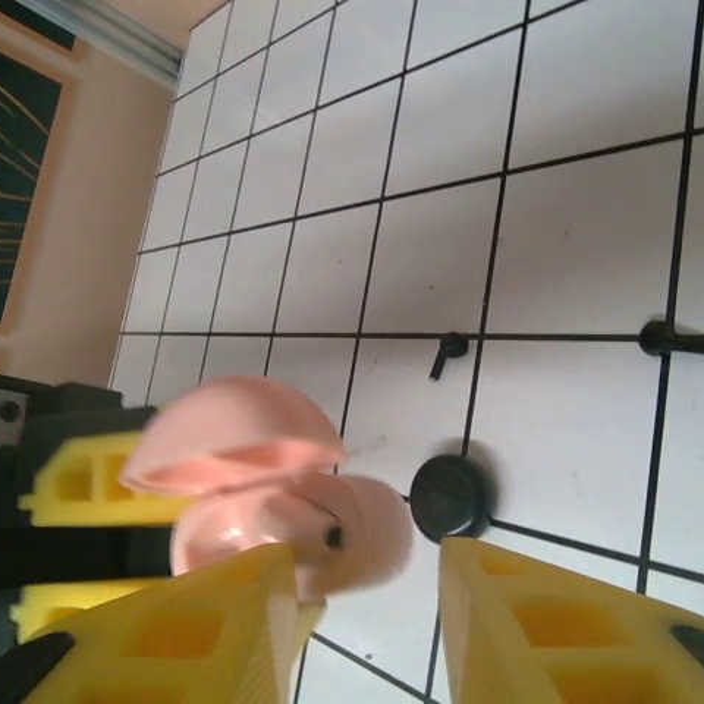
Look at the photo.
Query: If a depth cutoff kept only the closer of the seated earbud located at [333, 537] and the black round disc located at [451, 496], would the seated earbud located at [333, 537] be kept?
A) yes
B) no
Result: A) yes
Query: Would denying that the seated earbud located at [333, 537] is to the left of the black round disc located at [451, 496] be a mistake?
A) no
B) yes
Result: B) yes
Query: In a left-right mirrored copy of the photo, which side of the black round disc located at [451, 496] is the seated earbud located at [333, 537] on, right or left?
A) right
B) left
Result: A) right
